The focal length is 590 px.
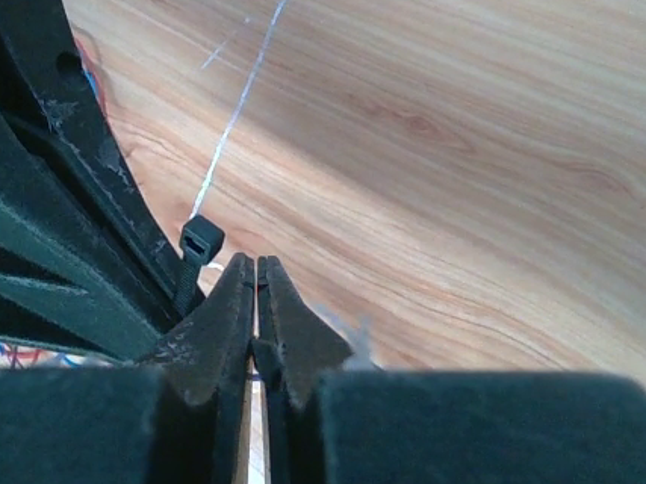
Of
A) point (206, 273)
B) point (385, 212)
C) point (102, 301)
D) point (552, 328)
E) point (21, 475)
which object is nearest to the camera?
point (21, 475)

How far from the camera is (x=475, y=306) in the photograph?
21.2 cm

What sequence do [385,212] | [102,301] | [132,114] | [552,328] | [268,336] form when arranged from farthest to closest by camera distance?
[132,114] → [385,212] → [552,328] → [102,301] → [268,336]

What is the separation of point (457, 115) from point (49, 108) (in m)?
0.149

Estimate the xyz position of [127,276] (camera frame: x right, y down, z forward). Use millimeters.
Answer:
(-44, 8, 130)

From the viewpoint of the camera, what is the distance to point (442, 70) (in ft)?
0.736

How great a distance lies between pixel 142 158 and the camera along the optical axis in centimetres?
26.4

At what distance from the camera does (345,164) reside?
233 mm

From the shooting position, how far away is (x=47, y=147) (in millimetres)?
123

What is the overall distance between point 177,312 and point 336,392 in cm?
11.0

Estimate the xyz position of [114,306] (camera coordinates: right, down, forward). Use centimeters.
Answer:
(-4.8, 1.5, 13.1)

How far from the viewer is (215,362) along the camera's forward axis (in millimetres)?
83

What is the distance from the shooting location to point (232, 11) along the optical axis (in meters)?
0.257

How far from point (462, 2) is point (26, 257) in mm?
181

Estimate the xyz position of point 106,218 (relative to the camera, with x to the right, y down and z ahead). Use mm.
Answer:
(-50, -5, 131)

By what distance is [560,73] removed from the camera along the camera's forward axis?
8.30 inches

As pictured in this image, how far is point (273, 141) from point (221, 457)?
0.201m

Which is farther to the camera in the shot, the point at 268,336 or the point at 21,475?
the point at 268,336

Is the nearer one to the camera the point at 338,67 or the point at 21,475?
the point at 21,475

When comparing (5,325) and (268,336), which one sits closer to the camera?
(268,336)

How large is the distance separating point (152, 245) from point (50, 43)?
0.170 feet

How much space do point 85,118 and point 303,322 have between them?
73 millimetres

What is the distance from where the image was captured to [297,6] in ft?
0.810
